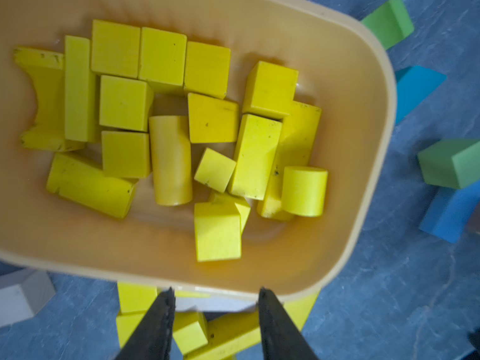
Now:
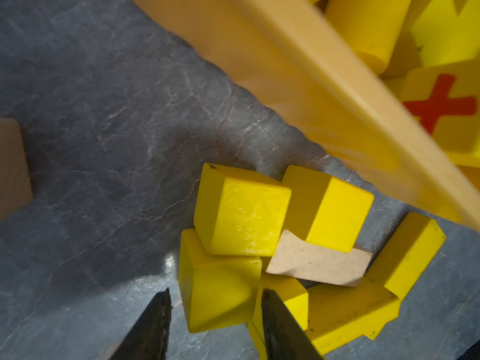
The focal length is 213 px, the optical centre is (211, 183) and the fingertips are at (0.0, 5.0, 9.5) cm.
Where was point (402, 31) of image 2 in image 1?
[192, 176]
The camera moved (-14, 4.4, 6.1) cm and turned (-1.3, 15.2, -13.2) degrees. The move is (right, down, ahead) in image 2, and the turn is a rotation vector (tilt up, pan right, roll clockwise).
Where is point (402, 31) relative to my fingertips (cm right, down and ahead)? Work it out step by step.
Same point in image 1: (192, 176)
Lens distortion: small
Without the rotation = (192, 176) rotated by (1.3, -15.2, 13.2) degrees = (136, 159)
Shift in x = 136 − 402 = -266 px
Pixels from centre = 136 − 211 = -75 px
Depth = (focal length × move right − pixels from centre × move ahead) ÷ shift = (213 × (-14) − (-75) × 6.1) ÷ (-266) = (-2982 − (-457.5)) ÷ (-266) = -2524.5 ÷ (-266) = 9.5 cm
Right of the camera ≈ 8.6 cm
Down from the camera ≈ -6.4 cm
Offset = (right, down, depth) − fingertips = (8.6, -6.4, 9.5) − (0.0, 5.0, 9.5) = (8.6, -11.4, 0.0) cm
Between the fingers? no
